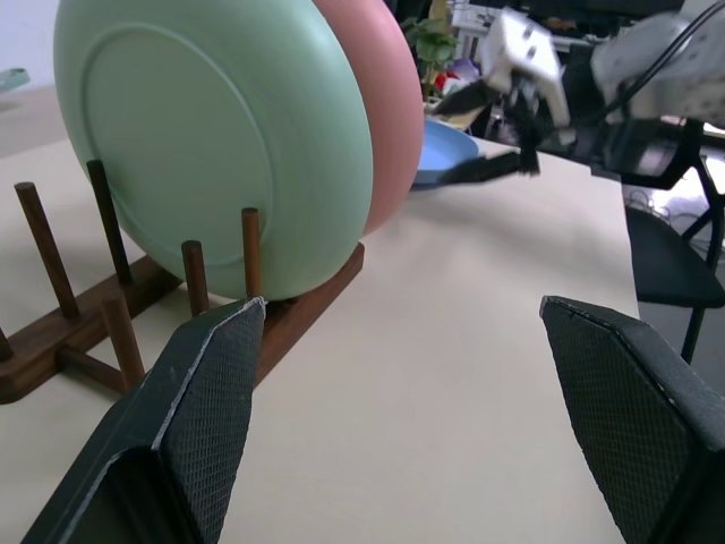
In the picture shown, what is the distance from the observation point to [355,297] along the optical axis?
1.034 ft

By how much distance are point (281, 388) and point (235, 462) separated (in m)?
0.168

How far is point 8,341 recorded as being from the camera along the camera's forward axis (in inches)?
9.11

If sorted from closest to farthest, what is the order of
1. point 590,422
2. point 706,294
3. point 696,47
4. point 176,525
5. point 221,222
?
point 176,525
point 590,422
point 221,222
point 696,47
point 706,294

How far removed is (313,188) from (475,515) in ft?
0.526

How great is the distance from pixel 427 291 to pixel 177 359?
27.2 cm

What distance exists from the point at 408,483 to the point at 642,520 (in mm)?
151

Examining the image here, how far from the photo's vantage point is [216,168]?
0.701 ft

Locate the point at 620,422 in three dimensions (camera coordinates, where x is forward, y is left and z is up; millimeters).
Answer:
(71, -41, -24)

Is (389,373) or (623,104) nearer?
(389,373)

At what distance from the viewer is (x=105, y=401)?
22.4 centimetres

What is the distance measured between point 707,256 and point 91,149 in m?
1.364

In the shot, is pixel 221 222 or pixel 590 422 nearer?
pixel 590 422

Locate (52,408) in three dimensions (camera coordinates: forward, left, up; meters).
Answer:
(0.218, 0.154, -0.066)

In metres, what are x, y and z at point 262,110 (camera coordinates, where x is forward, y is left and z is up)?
(0.183, 0.042, 0.068)

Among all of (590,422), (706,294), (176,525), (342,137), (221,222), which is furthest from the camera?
(706,294)

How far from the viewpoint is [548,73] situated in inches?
13.40

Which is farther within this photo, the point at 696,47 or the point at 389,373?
the point at 696,47

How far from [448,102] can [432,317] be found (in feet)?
0.752

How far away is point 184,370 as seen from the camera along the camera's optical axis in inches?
2.60

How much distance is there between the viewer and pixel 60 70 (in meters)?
0.228

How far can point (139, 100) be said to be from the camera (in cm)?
21.5

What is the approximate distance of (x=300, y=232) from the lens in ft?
0.699
